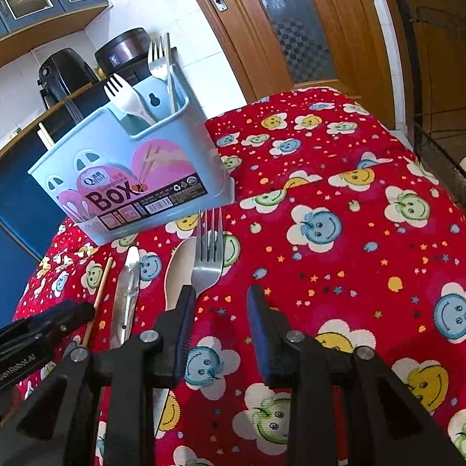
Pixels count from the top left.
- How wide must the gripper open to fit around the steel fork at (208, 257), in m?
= 0.023
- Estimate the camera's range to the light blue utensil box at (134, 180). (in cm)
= 19.4
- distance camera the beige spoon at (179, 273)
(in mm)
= 176
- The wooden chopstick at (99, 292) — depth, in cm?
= 20.3
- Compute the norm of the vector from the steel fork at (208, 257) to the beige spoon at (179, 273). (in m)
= 0.025
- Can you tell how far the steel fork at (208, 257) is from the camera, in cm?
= 17.6
